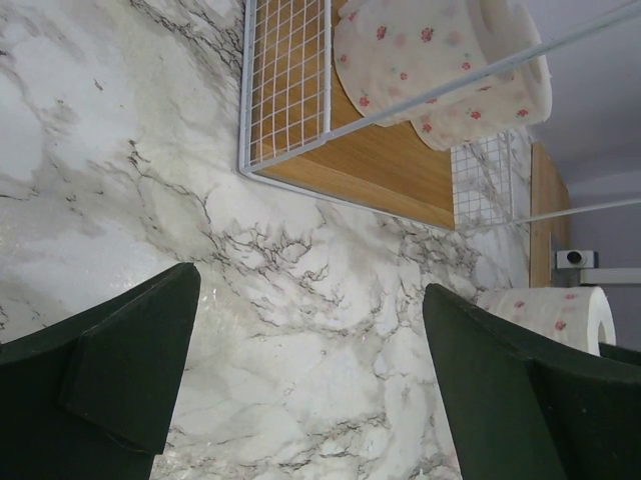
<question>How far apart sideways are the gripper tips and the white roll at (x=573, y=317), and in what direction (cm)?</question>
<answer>right by 24.6 centimetres</answer>
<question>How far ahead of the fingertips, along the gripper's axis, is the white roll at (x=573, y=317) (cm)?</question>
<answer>10.4 centimetres</answer>
